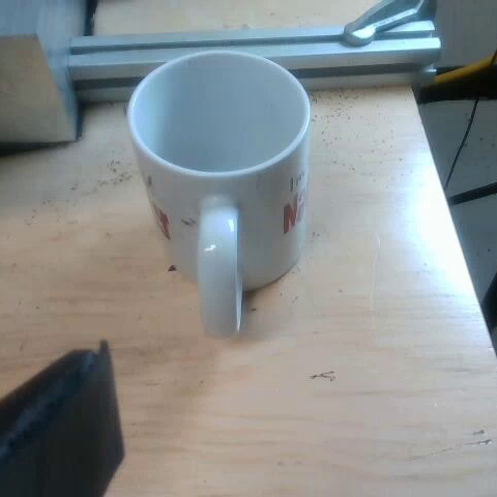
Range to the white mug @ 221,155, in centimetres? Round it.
36 cm
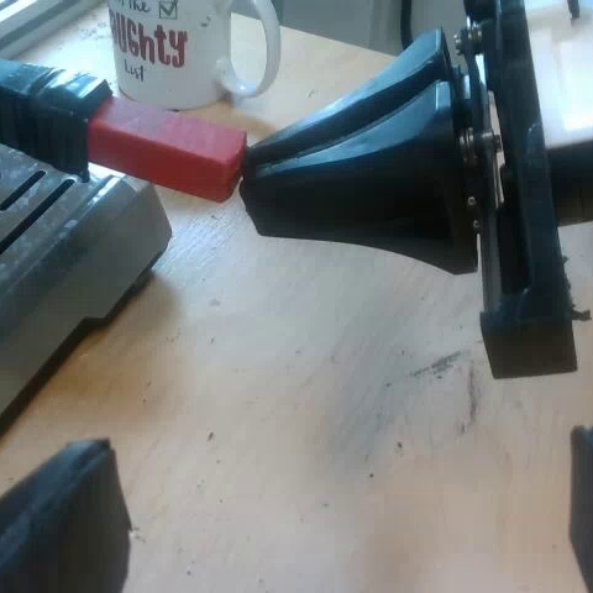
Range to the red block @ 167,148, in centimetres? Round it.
23 cm
